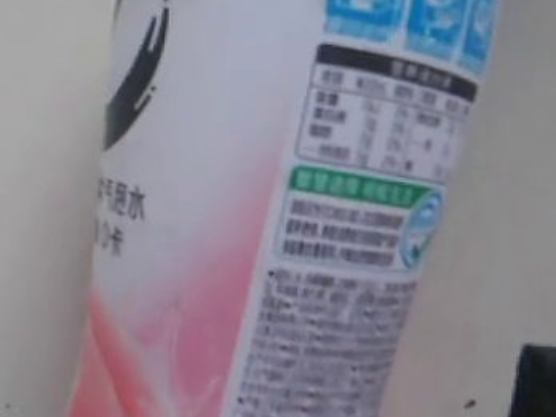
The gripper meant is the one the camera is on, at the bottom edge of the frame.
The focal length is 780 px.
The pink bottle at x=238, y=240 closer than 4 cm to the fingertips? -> Yes.
